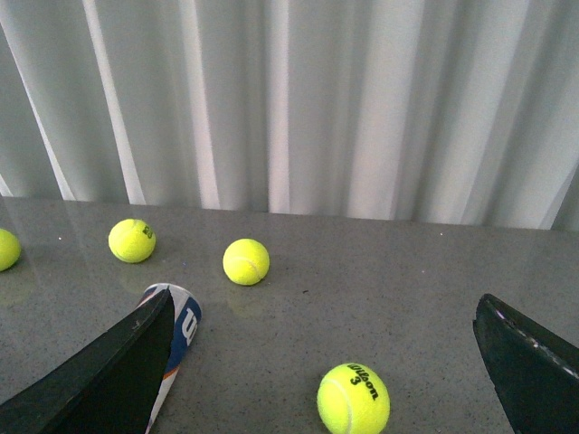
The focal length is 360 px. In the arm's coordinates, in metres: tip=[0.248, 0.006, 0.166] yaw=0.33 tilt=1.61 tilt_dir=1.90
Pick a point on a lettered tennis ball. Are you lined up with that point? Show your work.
Lettered tennis ball: pixel (353, 393)
Going straight down, the gripper lands: below the picture
Error right in the picture ≈ 0.044 m
Error up in the picture ≈ 0.128 m
Picture right, in the arm's axes = (cos(yaw), sin(yaw)) = (cos(0.33), sin(0.33)) = (0.946, 0.324)
Picture up, in the arm's axes = (-sin(yaw), cos(yaw)) = (-0.324, 0.946)
Move = error right · picture right + error up · picture up = 0.044 · (0.946, 0.324) + 0.128 · (-0.324, 0.946) = (0.000, 0.135) m
New position = tip + move = (0.248, 0.006) + (0.000, 0.135) = (0.248, 0.141) m
Length of the move = √(0.000² + 0.135²) = 0.135 m
Lined up (within 0.02 m)? 0.135 ≥ 0.02, so no
